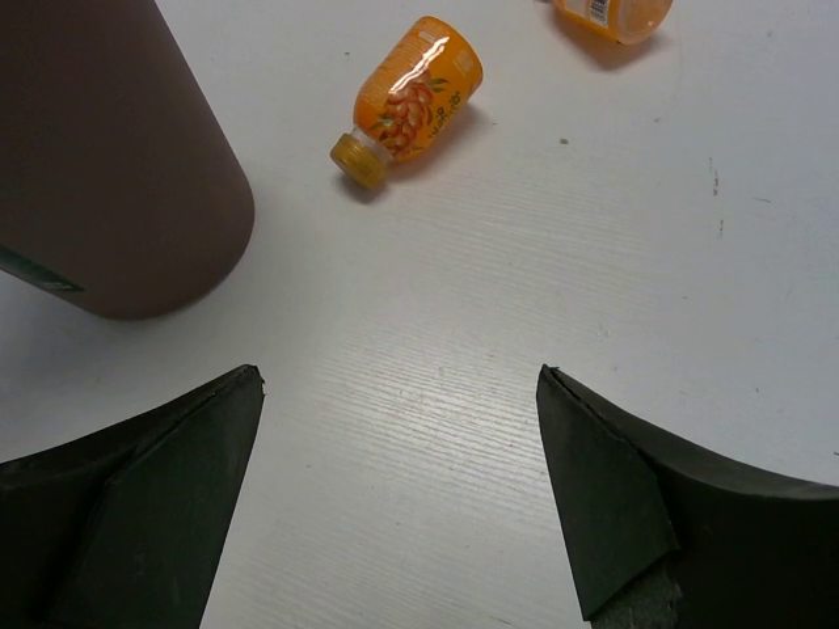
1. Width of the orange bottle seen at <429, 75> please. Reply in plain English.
Roughly 6.1 cm.
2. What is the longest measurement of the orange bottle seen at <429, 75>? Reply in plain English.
That's around 12.0 cm.
